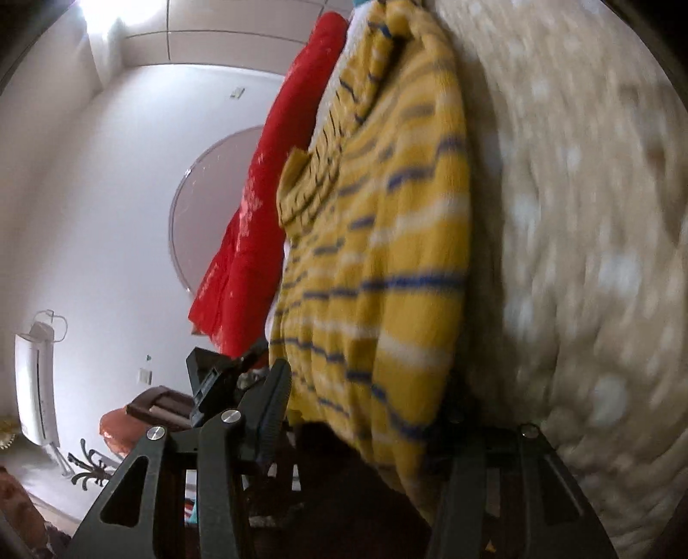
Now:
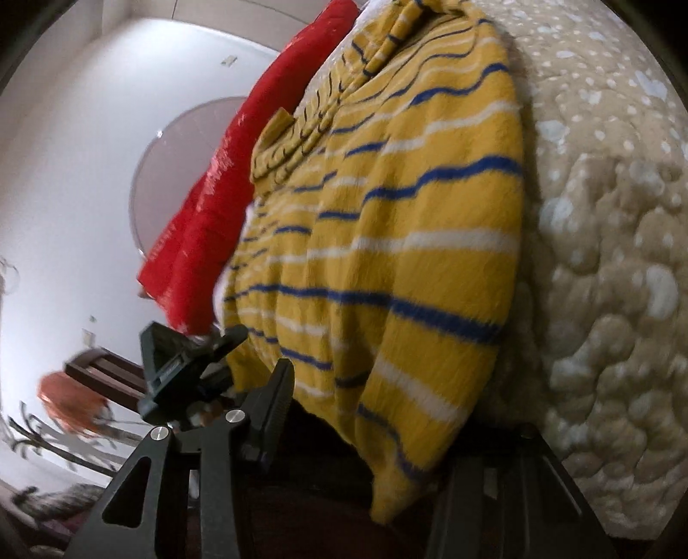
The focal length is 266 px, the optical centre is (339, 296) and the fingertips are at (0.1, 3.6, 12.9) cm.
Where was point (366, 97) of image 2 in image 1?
[361, 148]
